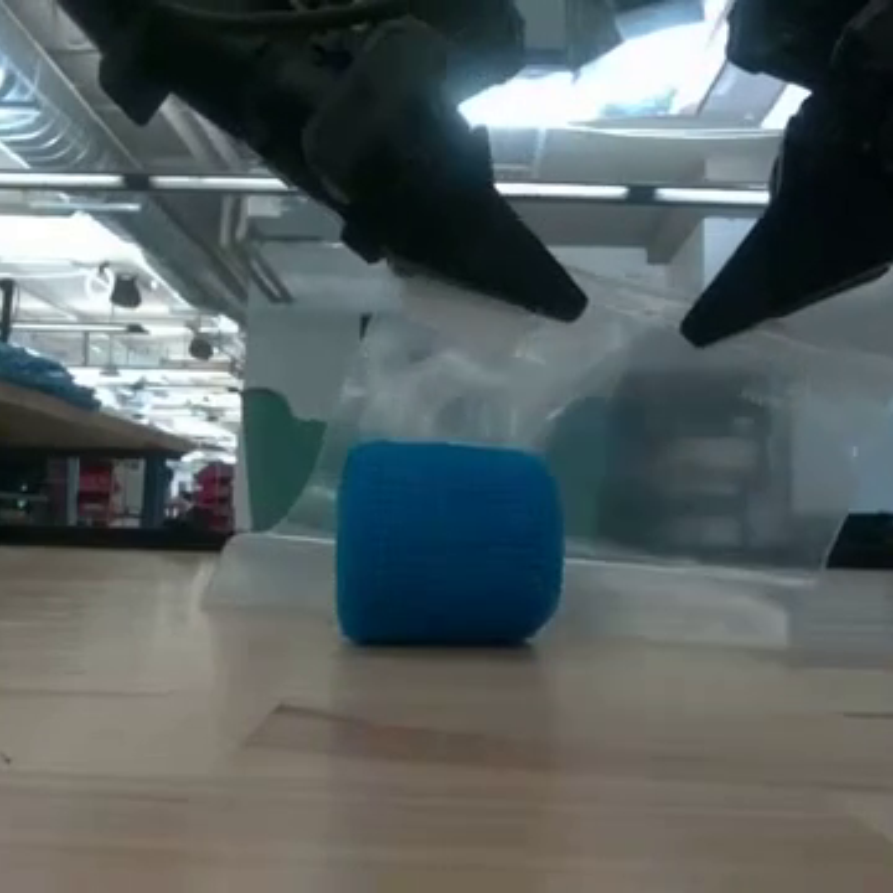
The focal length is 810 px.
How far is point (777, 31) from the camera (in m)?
0.29
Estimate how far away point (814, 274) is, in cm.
27.7
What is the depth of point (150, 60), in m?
0.33
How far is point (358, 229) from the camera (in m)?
0.34
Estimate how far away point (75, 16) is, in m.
0.35
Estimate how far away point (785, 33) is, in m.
0.29
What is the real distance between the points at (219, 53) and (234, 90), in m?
0.01
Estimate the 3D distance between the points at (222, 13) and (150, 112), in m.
0.06
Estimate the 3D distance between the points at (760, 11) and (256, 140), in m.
0.19
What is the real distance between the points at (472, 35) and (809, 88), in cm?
13.2
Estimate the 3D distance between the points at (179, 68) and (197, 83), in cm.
0.9
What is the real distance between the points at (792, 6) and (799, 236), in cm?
7.7
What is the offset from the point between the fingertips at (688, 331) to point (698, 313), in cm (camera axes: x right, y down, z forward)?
0.1, -0.5, -1.0
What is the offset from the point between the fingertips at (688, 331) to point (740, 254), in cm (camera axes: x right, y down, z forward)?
1.2, -2.4, -2.2
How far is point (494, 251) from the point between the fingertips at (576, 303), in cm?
4.0
